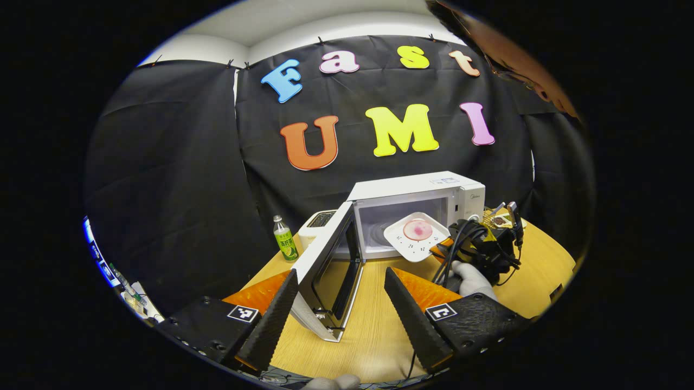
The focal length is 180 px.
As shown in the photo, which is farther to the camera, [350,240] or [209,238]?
[209,238]

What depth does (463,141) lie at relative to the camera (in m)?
0.711

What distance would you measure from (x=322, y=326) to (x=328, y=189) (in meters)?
0.703

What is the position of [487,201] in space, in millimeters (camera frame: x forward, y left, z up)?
(738, -810, -29)

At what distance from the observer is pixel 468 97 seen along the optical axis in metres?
0.631

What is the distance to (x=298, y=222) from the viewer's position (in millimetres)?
890

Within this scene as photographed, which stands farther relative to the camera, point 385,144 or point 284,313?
point 385,144

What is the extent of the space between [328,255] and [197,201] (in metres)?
0.729

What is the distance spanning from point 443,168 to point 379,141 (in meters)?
0.363

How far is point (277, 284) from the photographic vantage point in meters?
0.109

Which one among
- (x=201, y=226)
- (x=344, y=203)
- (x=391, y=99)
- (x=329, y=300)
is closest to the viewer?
(x=329, y=300)

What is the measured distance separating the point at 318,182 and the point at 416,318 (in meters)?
0.800

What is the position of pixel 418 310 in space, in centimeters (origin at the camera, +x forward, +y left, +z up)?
(7.2, -4.2, -7.3)

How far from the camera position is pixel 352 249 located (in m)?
0.465

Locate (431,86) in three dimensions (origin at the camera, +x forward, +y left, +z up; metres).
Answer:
(0.669, -0.468, 0.679)

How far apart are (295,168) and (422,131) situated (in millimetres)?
667

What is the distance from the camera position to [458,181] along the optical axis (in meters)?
0.451

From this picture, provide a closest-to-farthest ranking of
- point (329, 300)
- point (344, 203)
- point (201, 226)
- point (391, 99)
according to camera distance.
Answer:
point (329, 300) < point (344, 203) < point (201, 226) < point (391, 99)

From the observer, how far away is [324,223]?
52.7cm

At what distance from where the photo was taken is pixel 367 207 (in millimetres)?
478

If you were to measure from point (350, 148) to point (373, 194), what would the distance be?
425 mm

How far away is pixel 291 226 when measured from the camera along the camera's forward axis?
2.940 feet

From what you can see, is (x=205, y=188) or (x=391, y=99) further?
(x=391, y=99)
